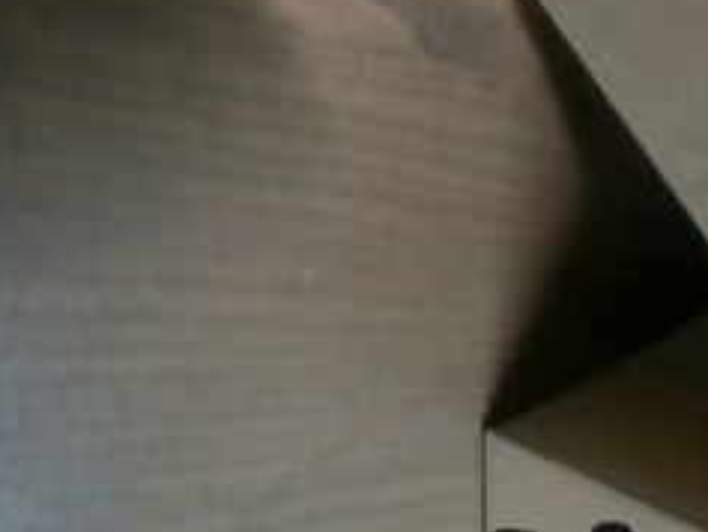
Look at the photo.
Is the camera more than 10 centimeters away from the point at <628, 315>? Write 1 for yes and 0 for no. 1
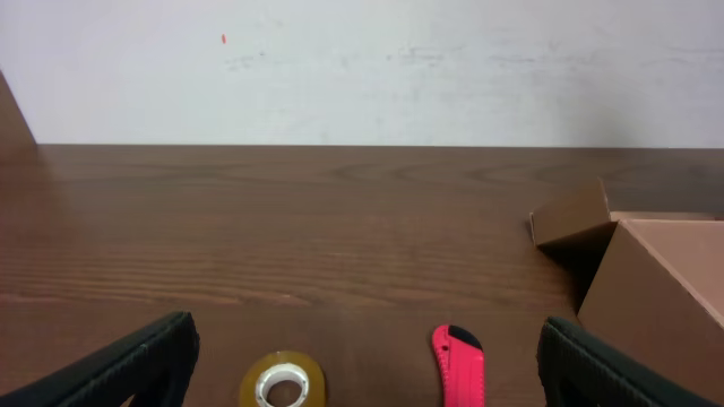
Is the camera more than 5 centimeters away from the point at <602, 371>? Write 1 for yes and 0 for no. 1
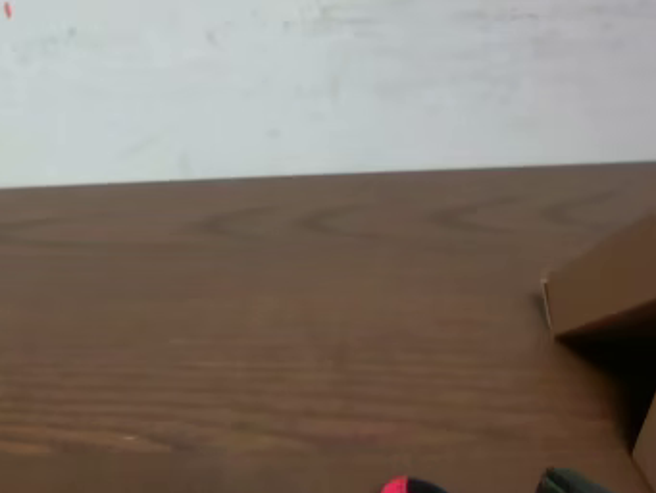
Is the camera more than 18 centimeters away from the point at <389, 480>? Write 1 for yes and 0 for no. 1
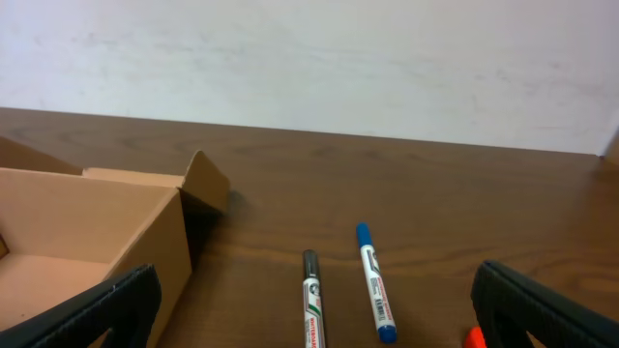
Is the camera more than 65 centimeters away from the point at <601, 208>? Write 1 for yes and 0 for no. 0
